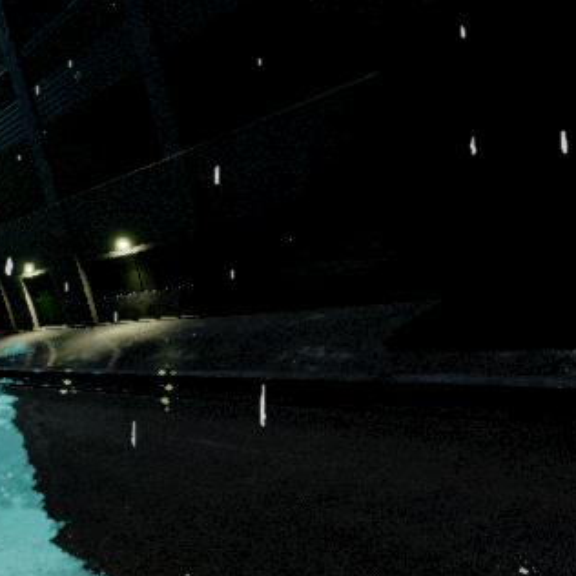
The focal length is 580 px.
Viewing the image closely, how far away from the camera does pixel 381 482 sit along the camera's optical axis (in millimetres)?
5957

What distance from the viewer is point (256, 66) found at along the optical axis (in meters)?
15.0

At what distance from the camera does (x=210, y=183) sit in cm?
1723

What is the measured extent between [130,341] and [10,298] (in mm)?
13645

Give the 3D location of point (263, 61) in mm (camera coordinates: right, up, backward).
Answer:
(-659, 5771, -14849)

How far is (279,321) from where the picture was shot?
1500 cm

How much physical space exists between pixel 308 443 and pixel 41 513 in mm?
3437

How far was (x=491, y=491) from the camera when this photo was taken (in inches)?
211

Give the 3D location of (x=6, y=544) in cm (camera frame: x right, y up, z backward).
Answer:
(-322, -292, -650)

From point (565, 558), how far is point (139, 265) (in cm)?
1839

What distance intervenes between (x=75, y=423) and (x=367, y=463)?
252 inches

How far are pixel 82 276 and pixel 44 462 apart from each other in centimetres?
1524

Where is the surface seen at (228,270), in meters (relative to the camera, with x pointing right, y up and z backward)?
(-1.84, 0.52, -17.72)

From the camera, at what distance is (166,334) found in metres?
17.5

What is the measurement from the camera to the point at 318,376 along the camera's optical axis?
9.00 metres

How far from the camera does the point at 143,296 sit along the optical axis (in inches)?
828

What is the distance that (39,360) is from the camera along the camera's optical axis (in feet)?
65.5
